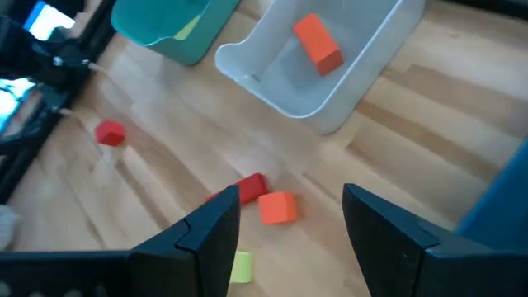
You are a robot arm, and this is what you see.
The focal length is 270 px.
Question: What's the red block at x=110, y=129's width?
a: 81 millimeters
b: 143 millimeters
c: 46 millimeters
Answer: c

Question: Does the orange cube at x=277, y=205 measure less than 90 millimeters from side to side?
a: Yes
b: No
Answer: a

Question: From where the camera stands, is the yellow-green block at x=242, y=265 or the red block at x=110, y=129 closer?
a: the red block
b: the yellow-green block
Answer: b

